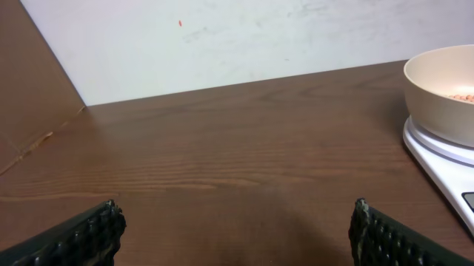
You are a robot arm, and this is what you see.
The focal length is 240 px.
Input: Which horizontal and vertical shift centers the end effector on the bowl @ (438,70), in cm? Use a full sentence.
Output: Relative to where the gripper currently aims, the bowl lies 27.0cm right and 0.7cm up.
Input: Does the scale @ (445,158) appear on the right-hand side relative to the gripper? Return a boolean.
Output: True
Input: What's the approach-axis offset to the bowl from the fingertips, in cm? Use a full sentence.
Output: Moving straight along its axis, the tool tip reaches the level of the bowl after 25.5cm.
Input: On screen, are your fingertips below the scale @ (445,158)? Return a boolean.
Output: True.
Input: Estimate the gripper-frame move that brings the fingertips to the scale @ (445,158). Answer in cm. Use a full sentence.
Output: The TCP reaches the scale @ (445,158) after a tool-frame translation of 23.0cm right, 6.9cm down and 15.5cm forward.
